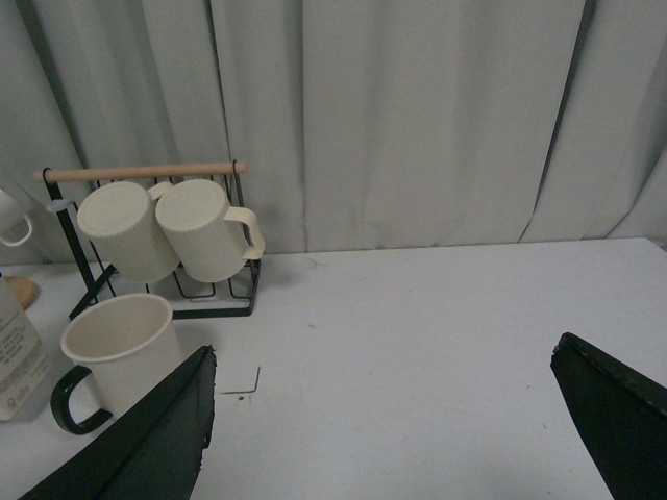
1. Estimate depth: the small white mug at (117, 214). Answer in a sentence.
I'd estimate 425 millimetres.
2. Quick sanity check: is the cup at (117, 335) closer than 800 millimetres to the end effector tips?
yes
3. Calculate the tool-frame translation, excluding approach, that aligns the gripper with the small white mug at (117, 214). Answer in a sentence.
Move 232 millimetres to the left and 107 millimetres down.
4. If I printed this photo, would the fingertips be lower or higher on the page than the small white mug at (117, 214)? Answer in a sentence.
The fingertips are lower in the photo.
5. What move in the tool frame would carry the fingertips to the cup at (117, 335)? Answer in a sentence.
The hand-frame displacement from the fingertips to the cup at (117, 335) is 231 millimetres to the left, 214 millimetres down and 248 millimetres forward.
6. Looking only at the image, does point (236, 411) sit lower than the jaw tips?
Yes.
